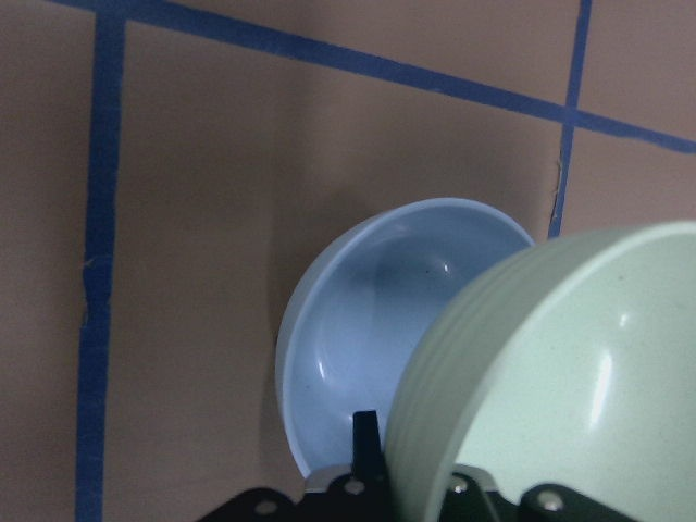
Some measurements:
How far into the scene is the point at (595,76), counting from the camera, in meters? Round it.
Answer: 0.30 m.
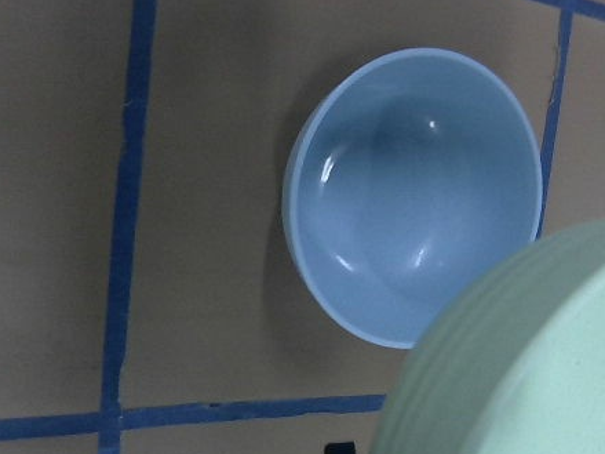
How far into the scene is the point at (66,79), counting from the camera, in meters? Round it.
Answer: 0.28 m.
